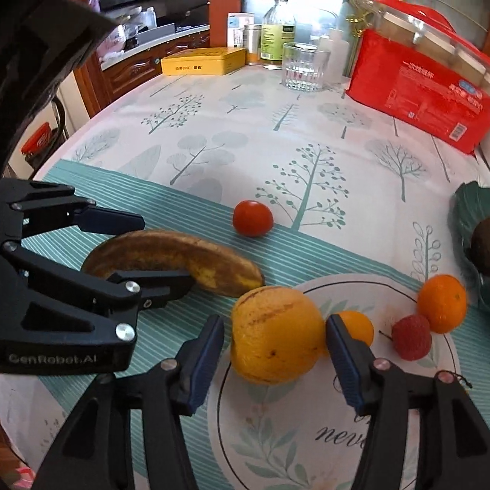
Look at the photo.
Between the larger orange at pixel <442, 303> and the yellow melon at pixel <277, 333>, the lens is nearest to the yellow melon.
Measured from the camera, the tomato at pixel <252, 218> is six inches away.
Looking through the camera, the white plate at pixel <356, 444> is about four inches away.
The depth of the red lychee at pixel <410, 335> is five inches.
